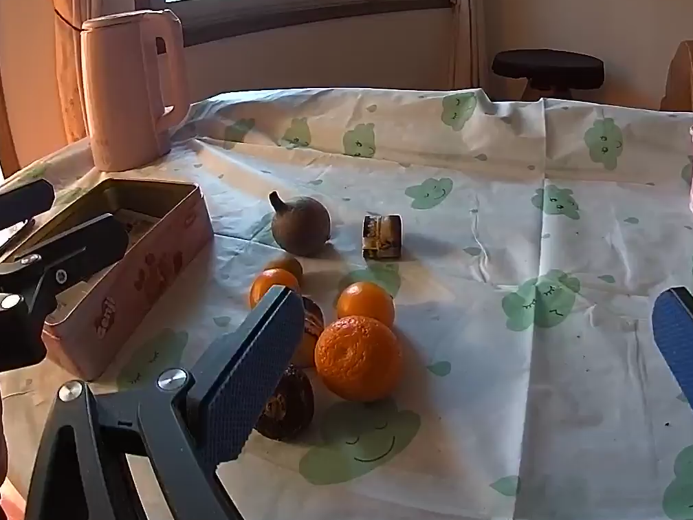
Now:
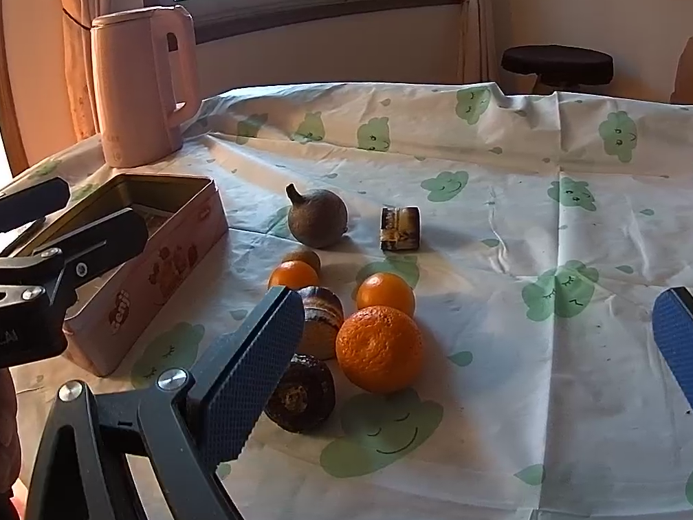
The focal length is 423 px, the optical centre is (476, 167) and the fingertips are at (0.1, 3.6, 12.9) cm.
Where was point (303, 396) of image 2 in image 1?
[282, 404]
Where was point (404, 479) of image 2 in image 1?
[382, 488]
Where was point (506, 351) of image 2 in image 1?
[485, 361]
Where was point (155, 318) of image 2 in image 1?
[141, 324]
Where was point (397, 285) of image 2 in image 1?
[377, 294]
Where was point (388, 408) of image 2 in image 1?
[367, 416]
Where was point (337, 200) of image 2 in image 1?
[320, 208]
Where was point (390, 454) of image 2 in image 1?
[368, 462]
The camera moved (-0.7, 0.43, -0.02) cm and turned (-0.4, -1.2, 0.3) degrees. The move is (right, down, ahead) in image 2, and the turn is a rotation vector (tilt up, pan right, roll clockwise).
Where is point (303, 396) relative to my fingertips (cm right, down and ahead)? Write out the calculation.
Match in image 1: (282, 404)
Lens distortion: too large to triangulate
Estimated depth: about 16.6 cm
Right of the camera: about -8.2 cm
Down from the camera: about 10.8 cm
Offset = (right, down, depth) - fingertips = (-8.2, 10.8, 16.6) - (0.1, 3.6, 12.9) = (-8.3, 7.2, 3.7) cm
Between the fingers? no
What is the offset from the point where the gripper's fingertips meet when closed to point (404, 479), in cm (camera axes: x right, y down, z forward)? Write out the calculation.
Match in image 1: (382, 488)
Lens distortion: too large to triangulate
Estimated depth: about 14.9 cm
Right of the camera: about -3.2 cm
Down from the camera: about 14.0 cm
Offset = (right, down, depth) - fingertips = (-3.2, 14.0, 14.9) - (0.1, 3.6, 12.9) = (-3.3, 10.4, 2.0) cm
Between the fingers? no
